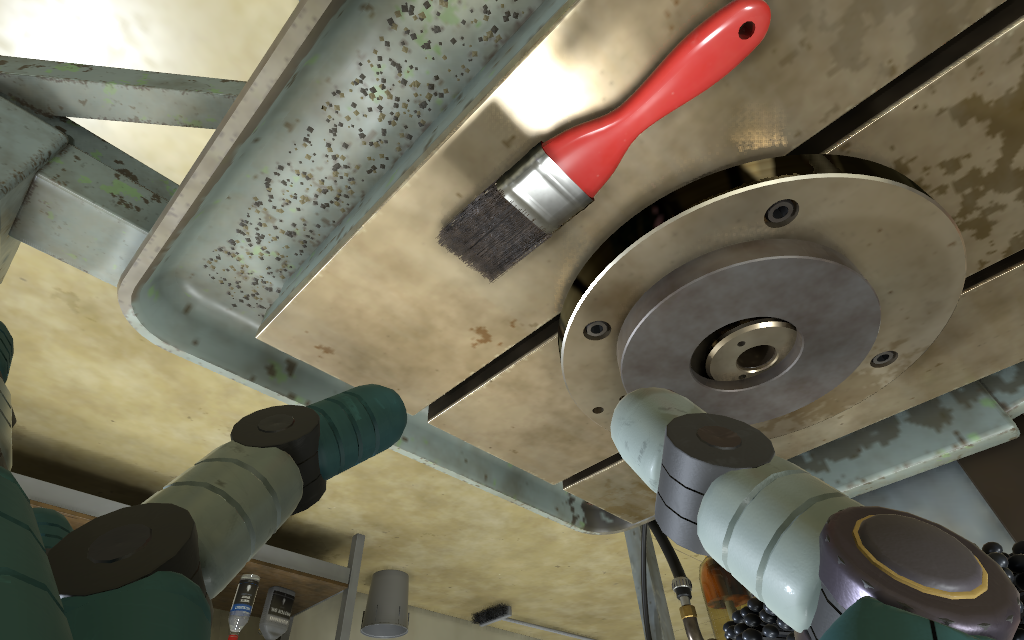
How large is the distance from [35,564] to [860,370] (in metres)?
0.51

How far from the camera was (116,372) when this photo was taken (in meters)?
1.67

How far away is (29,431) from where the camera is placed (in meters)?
1.86

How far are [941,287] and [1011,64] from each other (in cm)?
14.5

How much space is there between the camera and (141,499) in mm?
2221

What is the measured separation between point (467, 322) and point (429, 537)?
2.44 meters

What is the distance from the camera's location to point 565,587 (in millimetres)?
3148

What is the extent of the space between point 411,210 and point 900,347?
0.39 meters

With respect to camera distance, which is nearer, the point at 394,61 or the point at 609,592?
the point at 394,61

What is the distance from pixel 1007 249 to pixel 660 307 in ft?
0.91

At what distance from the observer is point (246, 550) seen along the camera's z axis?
0.449 ft

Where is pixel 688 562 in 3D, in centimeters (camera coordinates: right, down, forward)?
(97.7, 134.3, 295.7)

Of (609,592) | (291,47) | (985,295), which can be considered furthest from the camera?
(609,592)

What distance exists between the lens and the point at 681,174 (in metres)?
0.34

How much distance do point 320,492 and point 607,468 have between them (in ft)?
1.54

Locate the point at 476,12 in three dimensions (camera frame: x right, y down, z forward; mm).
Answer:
(-22, -190, 330)

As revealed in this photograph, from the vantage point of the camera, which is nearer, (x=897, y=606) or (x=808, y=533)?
(x=897, y=606)

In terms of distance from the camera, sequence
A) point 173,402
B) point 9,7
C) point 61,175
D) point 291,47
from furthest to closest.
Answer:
point 173,402 → point 9,7 → point 61,175 → point 291,47

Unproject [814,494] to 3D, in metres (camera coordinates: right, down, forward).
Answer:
(0.076, 0.044, 0.134)

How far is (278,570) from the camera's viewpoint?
7.165 feet

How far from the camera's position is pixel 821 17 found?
281mm

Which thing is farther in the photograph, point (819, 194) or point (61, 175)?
point (61, 175)

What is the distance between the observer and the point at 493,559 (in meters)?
2.81
